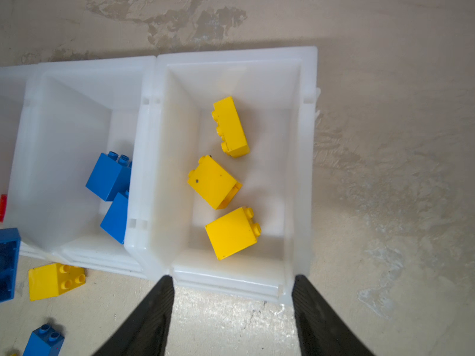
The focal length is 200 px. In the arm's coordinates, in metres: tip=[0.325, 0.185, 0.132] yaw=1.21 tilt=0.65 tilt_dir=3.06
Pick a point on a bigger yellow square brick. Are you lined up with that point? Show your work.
Bigger yellow square brick: pixel (233, 233)
Spot straight below the gripper: (254, 245)
Error right in the image ≈ -0.015 m
Error up in the image ≈ 0.016 m
Image right, in the arm's axes = (cos(yaw), sin(yaw)) = (cos(1.21), sin(1.21)) = (0.353, 0.936)
Image up, in the arm's axes = (-sin(yaw), cos(yaw)) = (-0.936, 0.353)
Move = error right · image right + error up · image up = -0.015 · (0.353, 0.936) + 0.016 · (-0.936, 0.353) = (-0.020, -0.008) m
New position = tip + move = (0.325, 0.185) + (-0.020, -0.008) = (0.305, 0.177) m
Distance to move = √((-0.020)² + (-0.008)²) = 0.022 m
Lined up (within 0.02 m)? 0.022 ≥ 0.02, so no
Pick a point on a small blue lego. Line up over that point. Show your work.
Small blue lego: pixel (109, 181)
Spot straight below the gripper: (254, 245)
Error right in the image ≈ -0.144 m
Error up in the image ≈ 0.062 m
Image right, in the arm's axes = (cos(yaw), sin(yaw)) = (cos(1.21), sin(1.21)) = (0.353, 0.936)
Image up, in the arm's axes = (-sin(yaw), cos(yaw)) = (-0.936, 0.353)
Move = error right · image right + error up · image up = -0.144 · (0.353, 0.936) + 0.062 · (-0.936, 0.353) = (-0.109, -0.113) m
New position = tip + move = (0.325, 0.185) + (-0.109, -0.113) = (0.216, 0.072) m
Distance to move = √((-0.109)² + (-0.113)²) = 0.157 m
Lined up before the move (within 0.02 m)? 0.157 ≥ 0.02, so no
